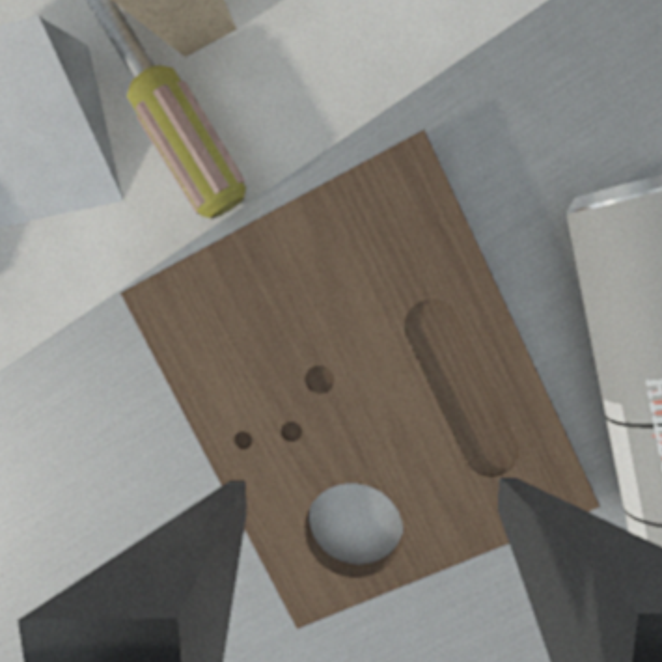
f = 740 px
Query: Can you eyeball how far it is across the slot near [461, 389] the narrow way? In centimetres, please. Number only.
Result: 2.2
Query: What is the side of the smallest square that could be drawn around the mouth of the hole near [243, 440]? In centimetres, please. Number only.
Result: 0.8
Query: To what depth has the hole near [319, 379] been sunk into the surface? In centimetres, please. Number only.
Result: 0.4
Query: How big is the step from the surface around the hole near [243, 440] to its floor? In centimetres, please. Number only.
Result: 0.4
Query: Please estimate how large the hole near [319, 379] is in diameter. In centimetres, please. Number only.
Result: 1.2
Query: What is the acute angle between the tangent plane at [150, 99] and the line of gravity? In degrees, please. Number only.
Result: 82
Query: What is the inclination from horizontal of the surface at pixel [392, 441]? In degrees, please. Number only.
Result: 0
